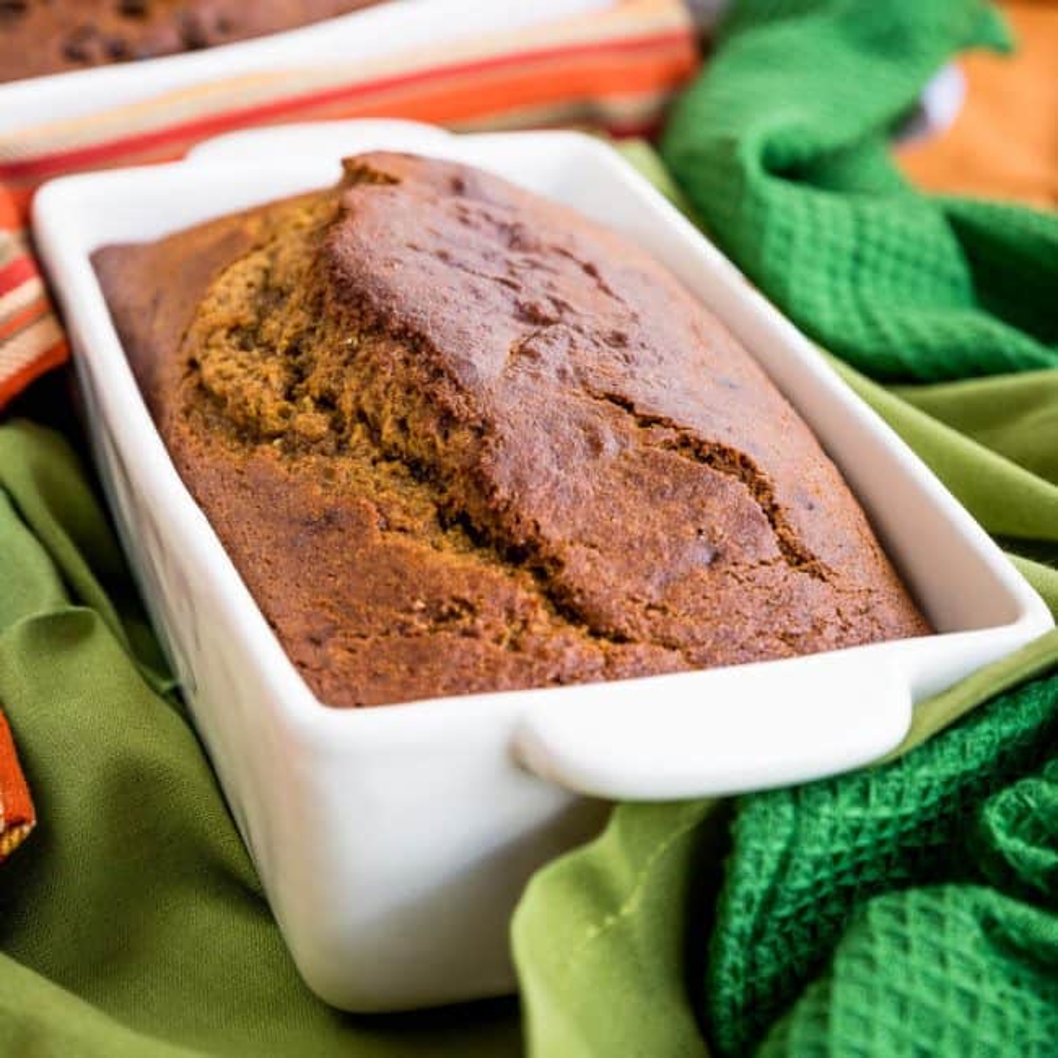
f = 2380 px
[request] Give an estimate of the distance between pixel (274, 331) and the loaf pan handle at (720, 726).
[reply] It's about 162 mm.
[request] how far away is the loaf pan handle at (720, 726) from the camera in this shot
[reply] 425 mm.
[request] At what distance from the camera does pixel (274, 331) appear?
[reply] That's 533 mm.
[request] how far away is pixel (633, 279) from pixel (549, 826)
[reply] They're about 164 mm apart.
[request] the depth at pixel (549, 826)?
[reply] Its depth is about 442 mm.
